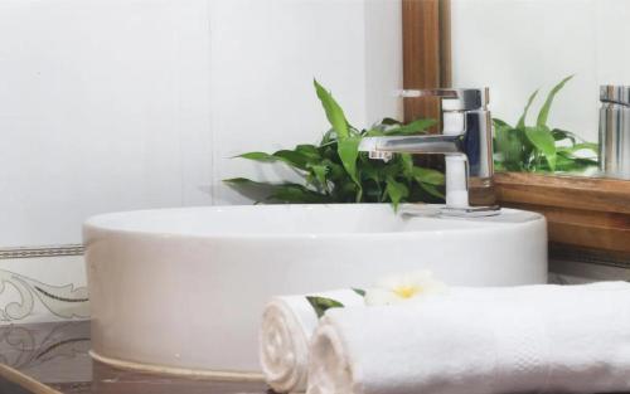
> Compare the depth of the faucet lever handle and the white folded towel at [292, 337]; which is closer to the camera?
white folded towel
> From the image, estimate how long the faucet lever handle really is. In feet, please. Leave out the unit.
0.3
> Tell me how long the white ceramic basin sink is, end to end. In feet, please. Leave out the unit.
1.5
> distance camera the white ceramic basin sink
In feet, please. Leave out the unit.
5.9
